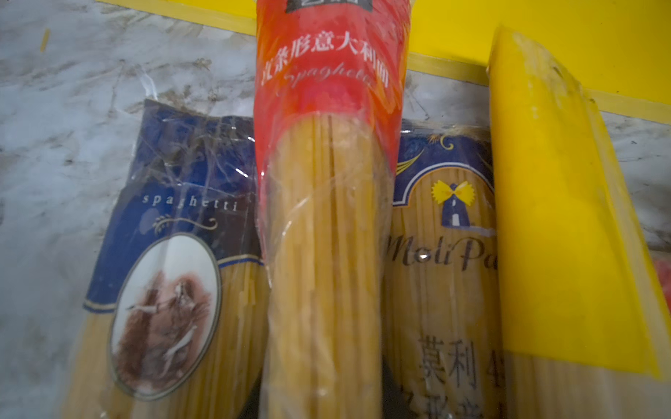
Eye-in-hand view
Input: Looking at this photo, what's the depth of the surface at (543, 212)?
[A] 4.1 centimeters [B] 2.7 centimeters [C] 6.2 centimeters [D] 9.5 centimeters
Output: D
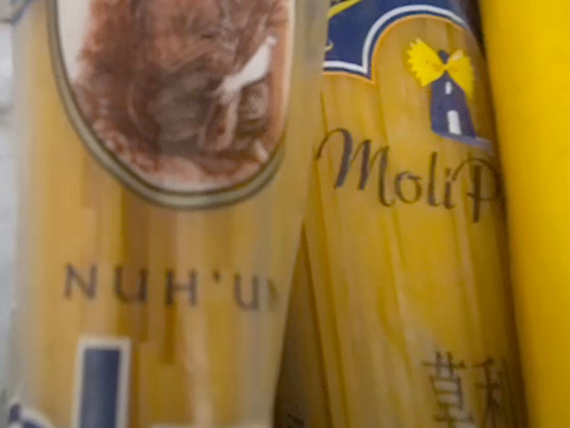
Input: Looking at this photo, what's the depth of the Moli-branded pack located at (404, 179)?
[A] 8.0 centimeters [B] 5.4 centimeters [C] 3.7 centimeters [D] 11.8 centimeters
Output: D
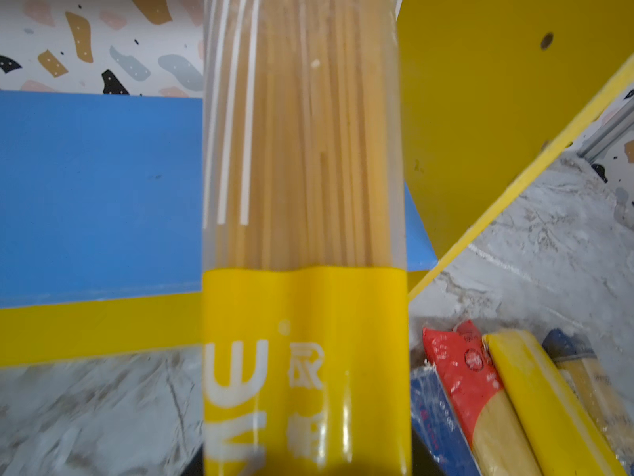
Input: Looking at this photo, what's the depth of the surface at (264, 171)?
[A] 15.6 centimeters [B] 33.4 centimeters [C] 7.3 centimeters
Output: C
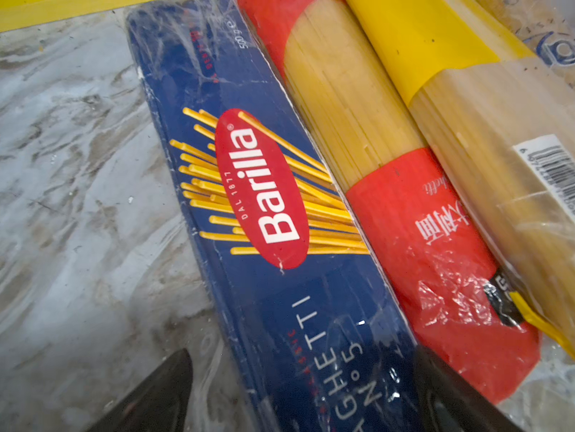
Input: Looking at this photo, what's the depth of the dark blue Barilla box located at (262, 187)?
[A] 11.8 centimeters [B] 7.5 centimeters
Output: A
